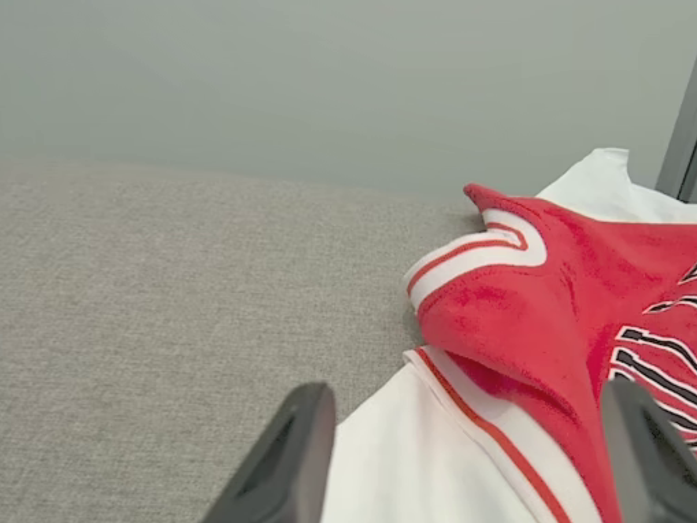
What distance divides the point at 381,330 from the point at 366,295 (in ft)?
0.10

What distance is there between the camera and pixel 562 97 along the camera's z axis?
677 millimetres

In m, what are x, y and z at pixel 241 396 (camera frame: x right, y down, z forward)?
(-0.037, 0.049, 0.252)

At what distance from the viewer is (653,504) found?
0.235 ft

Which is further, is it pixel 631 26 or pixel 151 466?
pixel 631 26

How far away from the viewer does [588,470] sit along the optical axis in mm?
186

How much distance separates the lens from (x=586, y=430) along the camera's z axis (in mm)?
191

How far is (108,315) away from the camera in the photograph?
297mm

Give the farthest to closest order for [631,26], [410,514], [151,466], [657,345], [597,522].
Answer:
[631,26], [657,345], [151,466], [410,514], [597,522]

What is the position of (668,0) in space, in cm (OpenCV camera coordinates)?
(30.2, -25.0, 61.9)

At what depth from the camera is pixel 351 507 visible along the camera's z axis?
0.679ft

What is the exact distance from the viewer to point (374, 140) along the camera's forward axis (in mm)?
722

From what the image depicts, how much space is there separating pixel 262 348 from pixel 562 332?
0.12 metres

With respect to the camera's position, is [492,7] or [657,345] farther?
[492,7]

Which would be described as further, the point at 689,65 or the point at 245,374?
the point at 689,65

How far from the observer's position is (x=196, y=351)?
0.28 metres

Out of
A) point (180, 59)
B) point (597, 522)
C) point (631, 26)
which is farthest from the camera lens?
point (180, 59)

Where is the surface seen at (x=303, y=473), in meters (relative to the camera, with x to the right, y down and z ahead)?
(-0.006, 0.027, 0.087)

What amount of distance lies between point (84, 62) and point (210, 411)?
22.12 inches

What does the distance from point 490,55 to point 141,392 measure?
52.3 centimetres

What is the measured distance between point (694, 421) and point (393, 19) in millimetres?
519

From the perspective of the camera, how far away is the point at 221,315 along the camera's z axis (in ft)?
0.98

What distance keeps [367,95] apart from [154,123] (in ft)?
0.71
